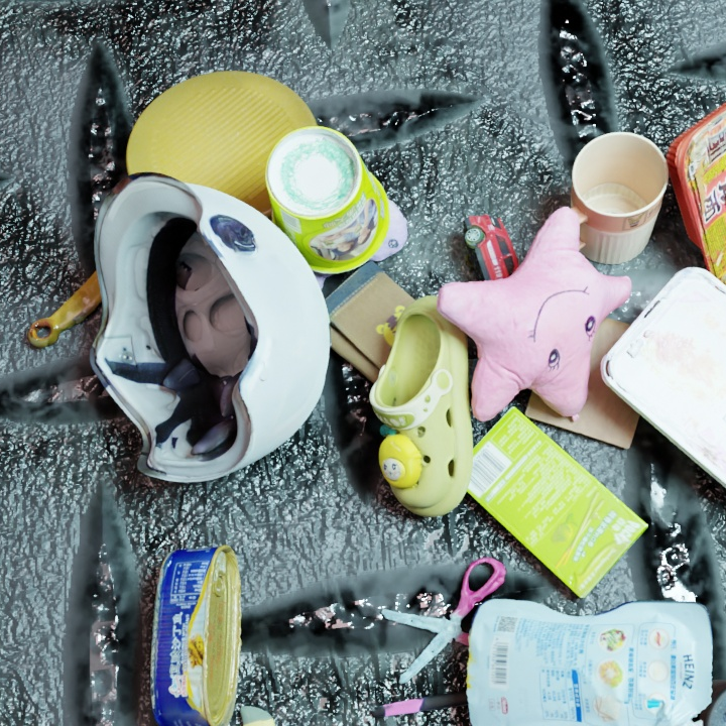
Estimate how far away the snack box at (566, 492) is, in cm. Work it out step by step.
Endpoints: (481, 438), (616, 562)
Actual size ≈ 15.9 cm
Size in pixels = √((616 − 481)² + (562 − 438)²) = 183 px
Focal length ≈ 930 px
Depth = focal length × actual size ÷ size in pixels = 930 × 15.9 ÷ 183 = 80.8 cm
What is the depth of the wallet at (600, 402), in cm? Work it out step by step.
Endpoints: (613, 318), (576, 433)
Actual size ≈ 11.0 cm
Size in pixels = √((613 − 576)² + (433 − 318)²) = 121 px
Depth = focal length × actual size ÷ size in pixels = 930 × 11.0 ÷ 121 = 84.5 cm
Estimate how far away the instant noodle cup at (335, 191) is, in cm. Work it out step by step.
Endpoints: (282, 137), (368, 261)
Actual size ≈ 13.2 cm
Size in pixels = √((368 − 282)² + (261 − 137)²) = 151 px
Depth = focal length × actual size ÷ size in pixels = 930 × 13.2 ÷ 151 = 81.3 cm
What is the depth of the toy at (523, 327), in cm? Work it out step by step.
Endpoints: (563, 206), (563, 417)
Actual size ≈ 18.1 cm
Size in pixels = 417 − 206 = 211 px
Depth = focal length × actual size ÷ size in pixels = 930 × 18.1 ÷ 211 = 79.8 cm
